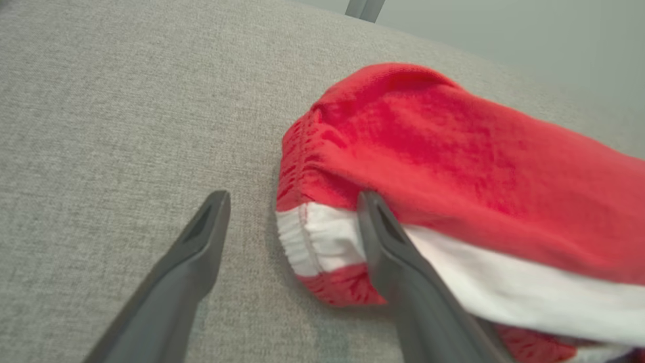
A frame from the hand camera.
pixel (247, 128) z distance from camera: 159 mm
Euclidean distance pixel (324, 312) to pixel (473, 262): 52 mm
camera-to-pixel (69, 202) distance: 106 mm
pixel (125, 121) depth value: 137 mm
